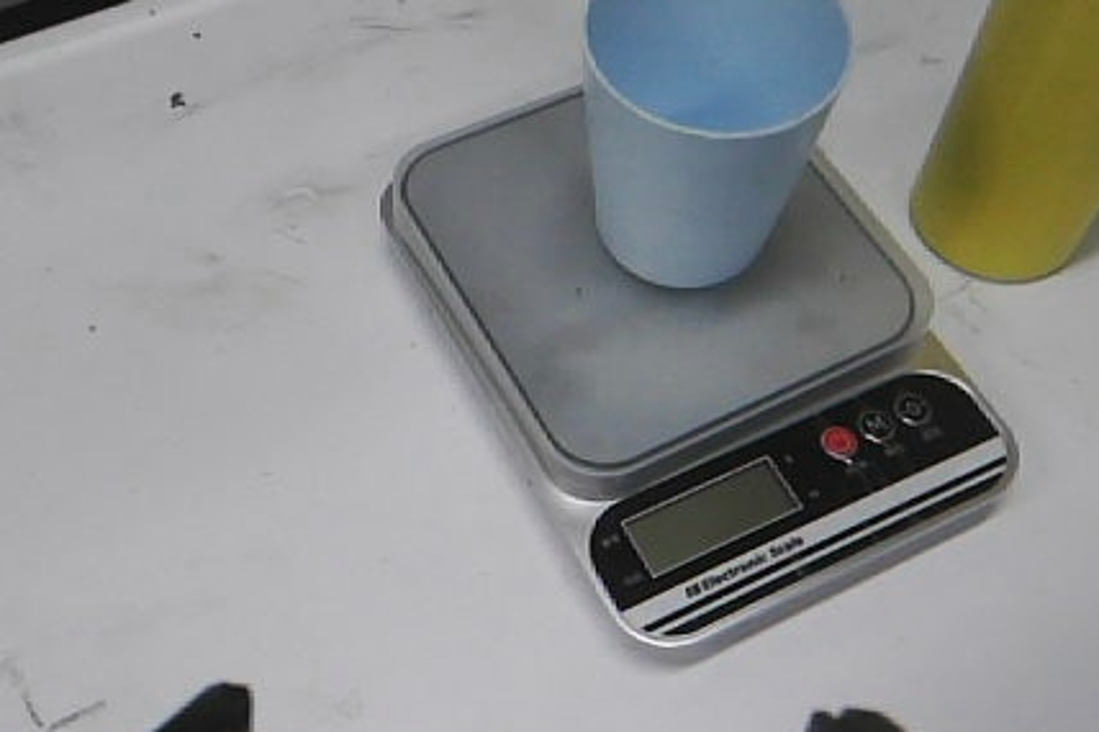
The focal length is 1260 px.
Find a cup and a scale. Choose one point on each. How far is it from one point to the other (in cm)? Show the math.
Cup: pixel (717, 47), depth ≈ 38.8 cm
Scale: pixel (763, 437), depth ≈ 40.6 cm
Offset across the image ≈ 12.0 cm
Depth offset = 40.6 - 38.8 = 1.8 cm
Straight-line distance = sqrt(offset across the image^2 + depth offset^2) = sqrt(12.0^2 + 1.8^2) = 12.1 cm
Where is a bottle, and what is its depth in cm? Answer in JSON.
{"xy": [1095, 29], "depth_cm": 36.6}
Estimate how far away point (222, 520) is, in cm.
40.8
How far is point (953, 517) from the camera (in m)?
0.397
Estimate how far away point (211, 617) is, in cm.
39.2
